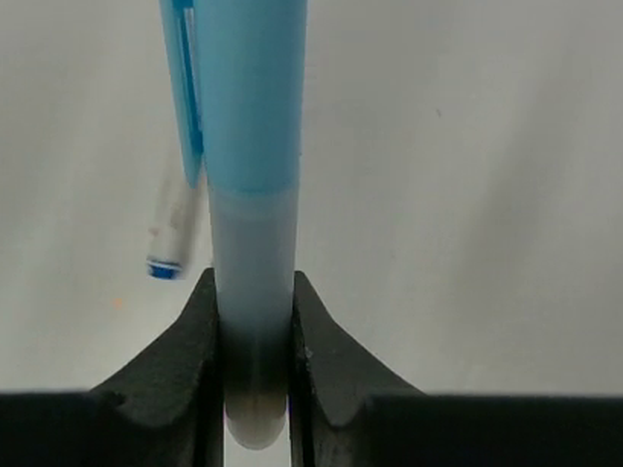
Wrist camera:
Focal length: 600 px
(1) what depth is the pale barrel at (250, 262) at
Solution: Maybe 100 millimetres.
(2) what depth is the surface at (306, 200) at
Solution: Maybe 304 millimetres.
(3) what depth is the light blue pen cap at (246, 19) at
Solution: Maybe 74 millimetres.
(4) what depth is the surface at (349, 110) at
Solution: Maybe 305 millimetres.
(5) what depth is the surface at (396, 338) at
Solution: Maybe 294 millimetres.
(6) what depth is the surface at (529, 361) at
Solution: Maybe 287 millimetres.
